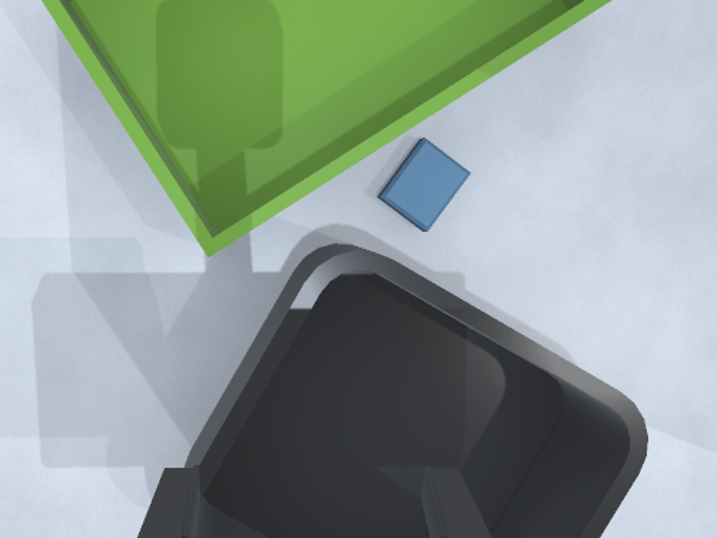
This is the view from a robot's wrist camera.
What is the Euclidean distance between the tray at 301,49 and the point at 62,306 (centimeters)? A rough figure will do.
12 centimetres
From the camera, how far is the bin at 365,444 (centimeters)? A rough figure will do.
28 centimetres
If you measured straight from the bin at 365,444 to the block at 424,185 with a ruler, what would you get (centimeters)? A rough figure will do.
9 centimetres
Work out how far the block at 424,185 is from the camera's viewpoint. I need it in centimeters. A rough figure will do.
27 centimetres
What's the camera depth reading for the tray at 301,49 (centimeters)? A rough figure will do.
27 centimetres
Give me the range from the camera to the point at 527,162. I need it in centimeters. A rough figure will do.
28 centimetres
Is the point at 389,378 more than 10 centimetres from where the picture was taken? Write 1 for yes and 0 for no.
1
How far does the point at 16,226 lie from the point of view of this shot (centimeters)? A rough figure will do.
26 centimetres
